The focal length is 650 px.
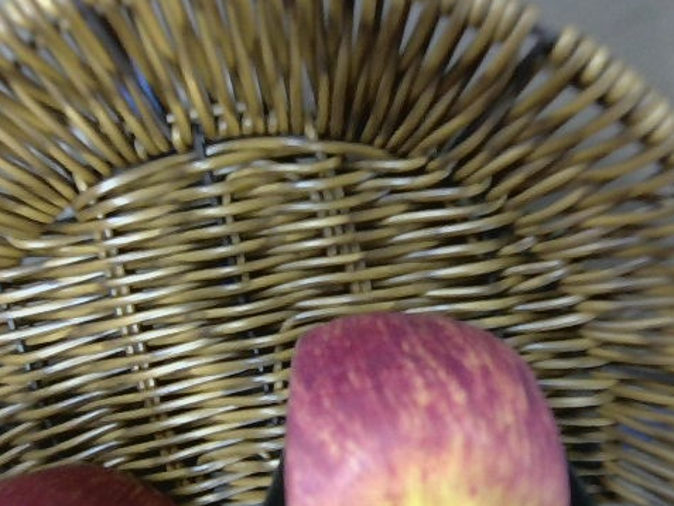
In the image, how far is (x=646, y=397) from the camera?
177 mm

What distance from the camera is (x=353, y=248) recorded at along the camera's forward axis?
187 mm

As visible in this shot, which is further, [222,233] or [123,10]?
[222,233]

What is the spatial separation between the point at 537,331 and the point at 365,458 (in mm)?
96

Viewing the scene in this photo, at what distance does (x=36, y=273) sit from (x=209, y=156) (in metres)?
0.060

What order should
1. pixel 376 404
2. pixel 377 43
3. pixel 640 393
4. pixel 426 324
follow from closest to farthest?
pixel 376 404
pixel 426 324
pixel 377 43
pixel 640 393

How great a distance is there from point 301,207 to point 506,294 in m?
0.064

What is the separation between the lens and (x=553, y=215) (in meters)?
0.173

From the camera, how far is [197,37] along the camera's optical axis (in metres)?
0.158

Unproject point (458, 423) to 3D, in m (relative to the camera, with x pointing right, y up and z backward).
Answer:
(0.021, -0.029, -0.111)

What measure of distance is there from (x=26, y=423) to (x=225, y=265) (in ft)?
0.248

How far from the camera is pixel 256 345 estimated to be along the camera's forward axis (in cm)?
19.0

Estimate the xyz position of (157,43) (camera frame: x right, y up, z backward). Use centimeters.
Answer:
(-4.3, 5.0, -15.7)

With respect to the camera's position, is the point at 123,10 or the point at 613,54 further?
the point at 613,54

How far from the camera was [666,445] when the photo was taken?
17.7 centimetres

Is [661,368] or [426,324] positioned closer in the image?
[426,324]

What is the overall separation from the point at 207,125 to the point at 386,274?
65mm

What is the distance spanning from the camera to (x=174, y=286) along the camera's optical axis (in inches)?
7.41

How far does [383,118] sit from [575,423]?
4.10 inches

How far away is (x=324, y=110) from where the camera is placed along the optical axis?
17.6cm

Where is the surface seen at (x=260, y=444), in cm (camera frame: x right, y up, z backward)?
(-2.3, -5.7, -19.4)

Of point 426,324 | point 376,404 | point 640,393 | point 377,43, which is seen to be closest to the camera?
point 376,404

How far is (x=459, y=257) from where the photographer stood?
187mm
